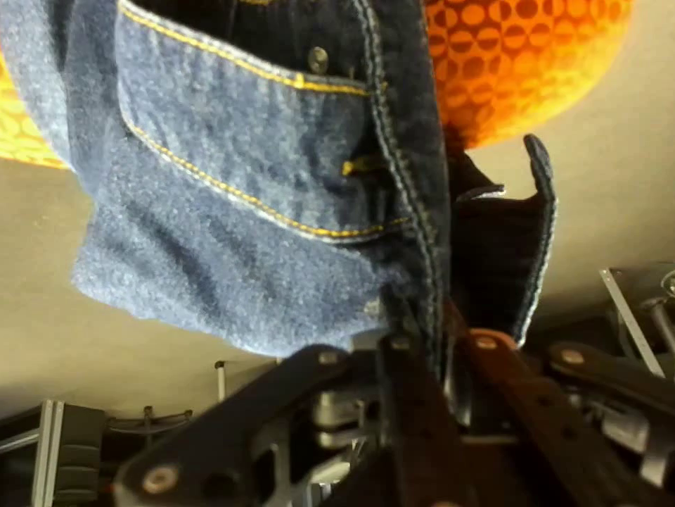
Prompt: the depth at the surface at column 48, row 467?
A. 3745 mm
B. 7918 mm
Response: A.

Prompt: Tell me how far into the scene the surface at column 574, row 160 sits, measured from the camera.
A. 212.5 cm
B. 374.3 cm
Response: A.

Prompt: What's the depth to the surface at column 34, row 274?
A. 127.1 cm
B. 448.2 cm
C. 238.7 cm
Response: C.

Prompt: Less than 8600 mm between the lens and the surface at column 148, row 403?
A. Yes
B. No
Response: A.

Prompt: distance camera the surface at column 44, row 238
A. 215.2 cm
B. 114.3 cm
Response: A.

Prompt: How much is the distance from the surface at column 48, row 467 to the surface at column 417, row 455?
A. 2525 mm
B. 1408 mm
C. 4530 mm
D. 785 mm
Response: C.

